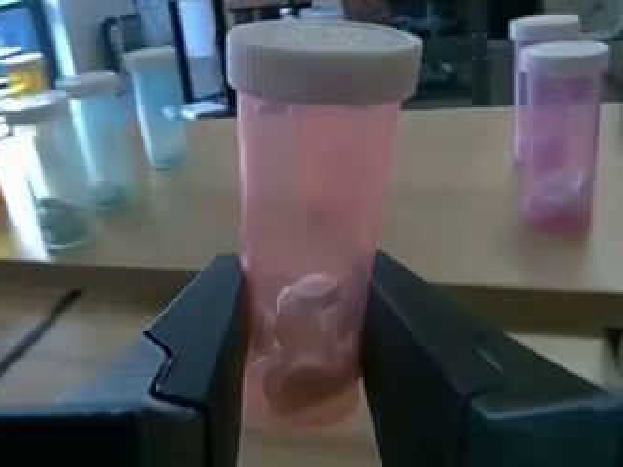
Suppose the magenta bottle at 535,29 gets flicked horizontally so it crosses the whole picture before leaving. Does it go right or left?
Answer: Left.
In normalised coordinates running from -1 at the left edge to +1 at the right edge, is the pink bottle at 563,66's horizontal coordinate negative or positive?
Answer: Positive.
